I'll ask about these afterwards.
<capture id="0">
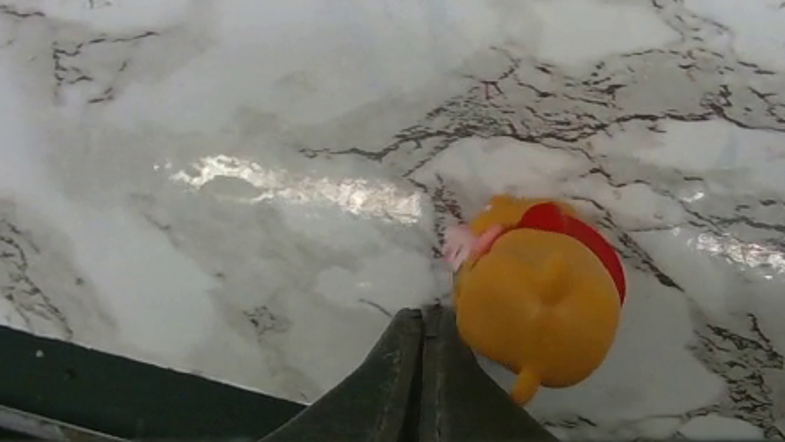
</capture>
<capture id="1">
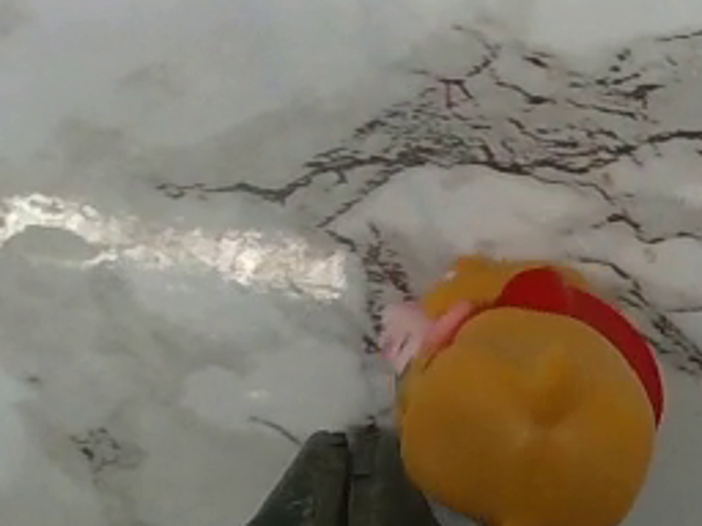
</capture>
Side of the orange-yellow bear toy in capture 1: right.
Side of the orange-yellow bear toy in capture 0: right.
